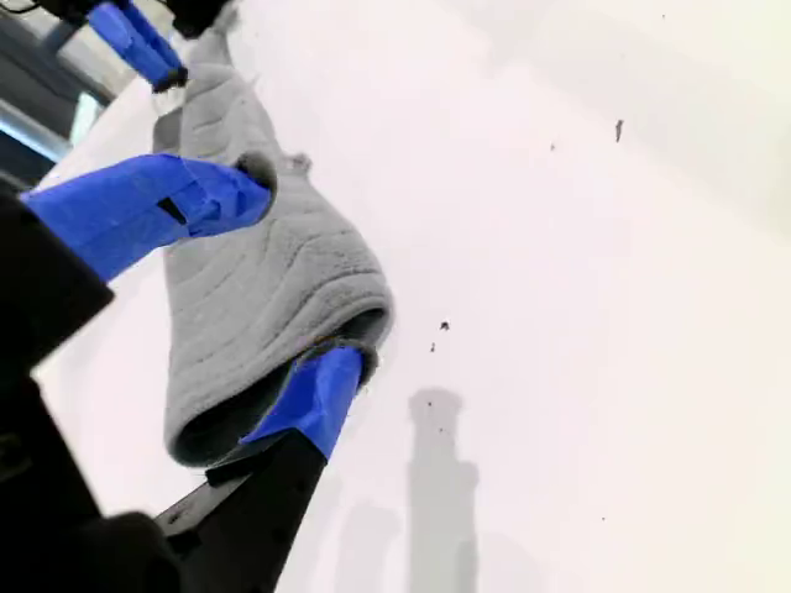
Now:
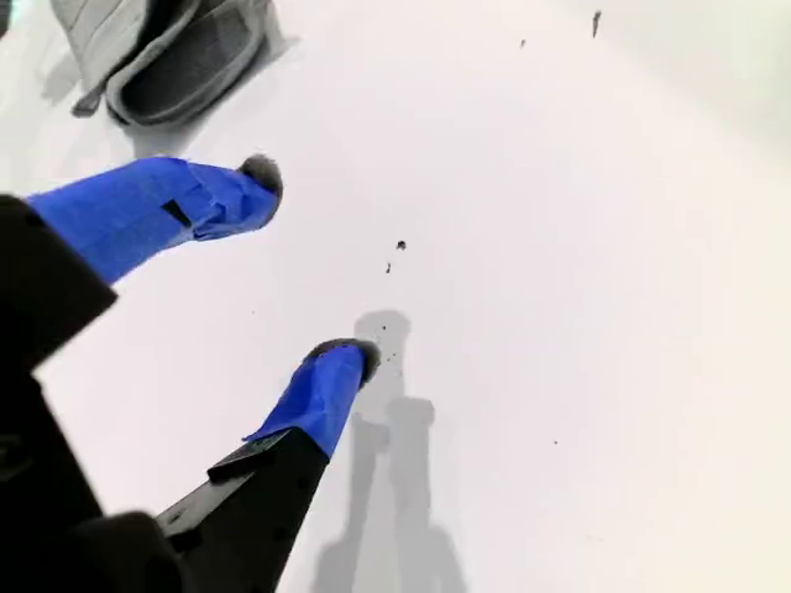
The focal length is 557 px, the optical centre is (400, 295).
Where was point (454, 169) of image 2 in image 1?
[493, 257]
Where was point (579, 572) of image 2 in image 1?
out of view
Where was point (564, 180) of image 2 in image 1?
[597, 267]
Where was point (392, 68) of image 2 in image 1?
[433, 168]
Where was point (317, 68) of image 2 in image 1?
[364, 169]
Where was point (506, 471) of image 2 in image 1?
[555, 545]
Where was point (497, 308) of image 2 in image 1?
[540, 385]
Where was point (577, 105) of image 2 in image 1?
[605, 200]
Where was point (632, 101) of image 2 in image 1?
[656, 197]
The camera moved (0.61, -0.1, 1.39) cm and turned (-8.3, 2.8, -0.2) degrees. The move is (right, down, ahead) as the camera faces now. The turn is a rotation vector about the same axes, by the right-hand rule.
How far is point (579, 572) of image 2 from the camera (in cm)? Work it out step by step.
In image 1: out of view, so can't triangulate
Depth by eye: about 12.0 cm
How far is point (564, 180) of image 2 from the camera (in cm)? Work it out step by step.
In image 1: (597, 267)
Lens distortion: small
With the camera's turn undone = (597, 267) rotated by (8.3, -2.8, 0.2) degrees = (570, 187)
Parallax in y = 187 - 180 = 7 px, too small to triangulate
Depth by eye: about 15.1 cm
